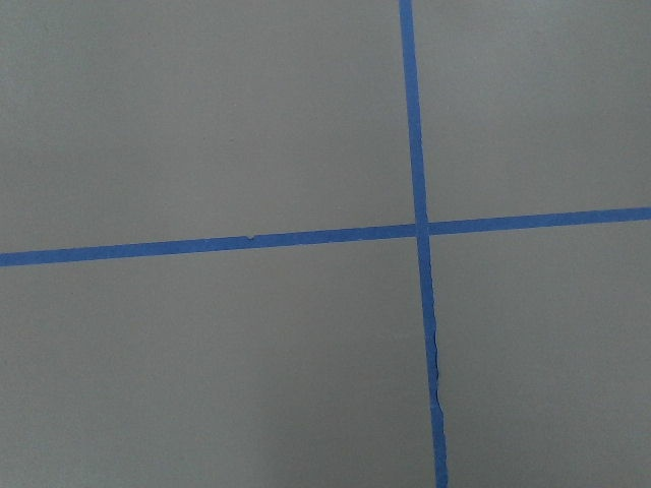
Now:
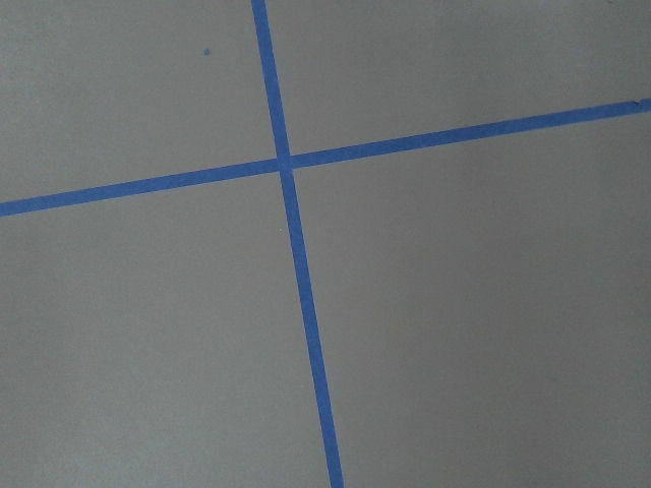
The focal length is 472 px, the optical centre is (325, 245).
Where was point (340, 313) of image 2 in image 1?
out of view
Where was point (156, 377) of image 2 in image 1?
out of view
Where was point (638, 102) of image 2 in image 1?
[257, 237]
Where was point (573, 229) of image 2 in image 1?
[184, 355]
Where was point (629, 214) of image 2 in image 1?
[240, 344]
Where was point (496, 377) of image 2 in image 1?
out of view
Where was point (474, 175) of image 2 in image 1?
[91, 294]
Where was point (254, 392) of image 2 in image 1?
out of view
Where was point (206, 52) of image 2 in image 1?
out of view
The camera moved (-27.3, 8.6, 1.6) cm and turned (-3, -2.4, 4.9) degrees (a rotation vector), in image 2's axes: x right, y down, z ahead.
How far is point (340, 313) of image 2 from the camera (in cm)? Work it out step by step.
In image 1: out of view, so can't triangulate
Estimated depth ≈ 36.0 cm
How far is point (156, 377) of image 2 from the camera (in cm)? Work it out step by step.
In image 1: out of view, so can't triangulate
Estimated depth ≈ 36.4 cm
